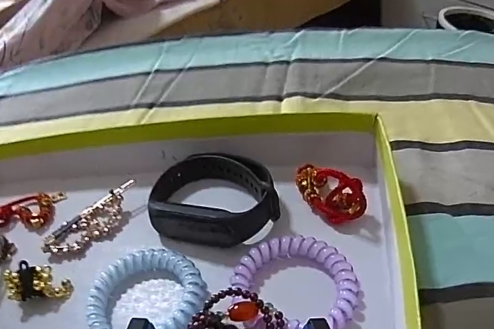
Q: What's the actual width across the black wristband at (x=198, y=224)?
A: 67 mm.
Q: Estimate depth: the black wristband at (x=198, y=224).
A: 198 mm.
